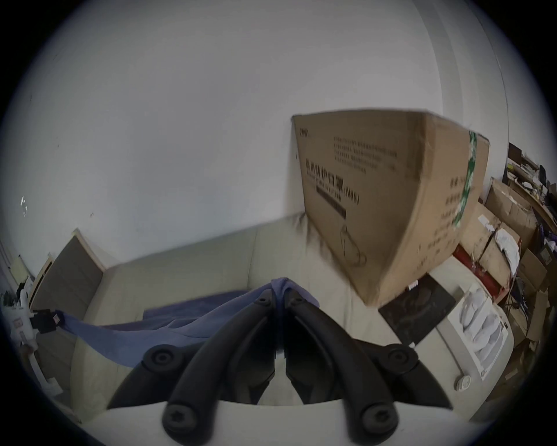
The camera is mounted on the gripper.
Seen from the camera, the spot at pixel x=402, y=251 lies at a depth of 27 cm.
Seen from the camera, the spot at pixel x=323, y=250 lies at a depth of 64 cm.
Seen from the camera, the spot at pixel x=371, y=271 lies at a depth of 38 cm.
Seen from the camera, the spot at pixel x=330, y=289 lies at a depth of 49 cm.
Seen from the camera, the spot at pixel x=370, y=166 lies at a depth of 29 cm.
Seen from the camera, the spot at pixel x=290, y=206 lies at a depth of 88 cm.
